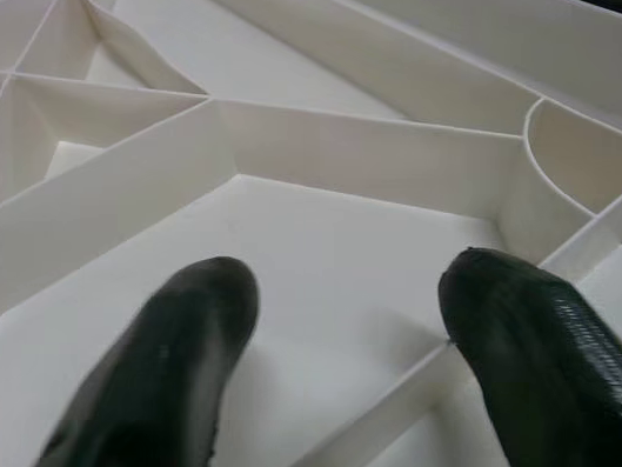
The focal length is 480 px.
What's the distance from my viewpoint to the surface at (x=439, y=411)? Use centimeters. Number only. 10.5
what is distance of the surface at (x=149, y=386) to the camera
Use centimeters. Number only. 5.8
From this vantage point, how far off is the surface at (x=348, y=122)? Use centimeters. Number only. 14.8
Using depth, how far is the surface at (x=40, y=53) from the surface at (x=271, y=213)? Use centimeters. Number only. 11.9
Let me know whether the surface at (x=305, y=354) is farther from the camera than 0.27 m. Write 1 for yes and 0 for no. 0
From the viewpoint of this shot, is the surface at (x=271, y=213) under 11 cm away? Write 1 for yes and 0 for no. 0
